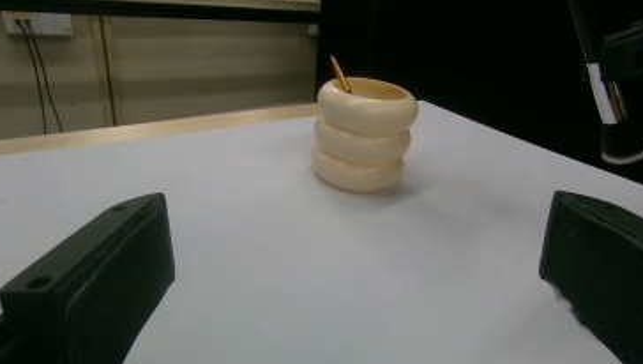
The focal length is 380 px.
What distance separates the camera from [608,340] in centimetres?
7.2

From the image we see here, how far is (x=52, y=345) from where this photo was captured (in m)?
0.055

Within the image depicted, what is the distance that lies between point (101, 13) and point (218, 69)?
0.675 meters

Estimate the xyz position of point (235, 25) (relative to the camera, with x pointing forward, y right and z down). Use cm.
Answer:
(159.9, -36.2, -66.0)

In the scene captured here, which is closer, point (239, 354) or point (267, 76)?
point (239, 354)

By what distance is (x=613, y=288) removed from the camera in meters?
0.071

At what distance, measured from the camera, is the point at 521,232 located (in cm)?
37.2

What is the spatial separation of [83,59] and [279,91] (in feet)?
2.737

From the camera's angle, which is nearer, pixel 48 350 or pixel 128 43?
pixel 48 350

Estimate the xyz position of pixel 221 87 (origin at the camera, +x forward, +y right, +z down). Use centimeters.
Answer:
(167.1, -43.9, -41.6)

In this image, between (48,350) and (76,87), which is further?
(76,87)

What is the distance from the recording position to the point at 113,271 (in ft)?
0.217

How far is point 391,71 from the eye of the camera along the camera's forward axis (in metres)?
1.487

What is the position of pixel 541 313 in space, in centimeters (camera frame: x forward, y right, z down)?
(27.7, 15.9, 9.5)

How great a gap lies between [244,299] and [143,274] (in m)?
0.188

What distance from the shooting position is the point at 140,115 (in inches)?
60.09

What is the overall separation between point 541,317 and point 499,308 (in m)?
0.030

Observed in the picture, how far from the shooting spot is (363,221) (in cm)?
35.3

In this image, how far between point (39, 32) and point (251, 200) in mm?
1271

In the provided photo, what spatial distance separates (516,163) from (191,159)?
0.424 m

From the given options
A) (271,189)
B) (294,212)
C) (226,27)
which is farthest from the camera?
(226,27)

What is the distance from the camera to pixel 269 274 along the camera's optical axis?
0.906 feet

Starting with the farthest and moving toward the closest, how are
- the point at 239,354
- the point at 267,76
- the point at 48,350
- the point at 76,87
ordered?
the point at 267,76 → the point at 76,87 → the point at 239,354 → the point at 48,350
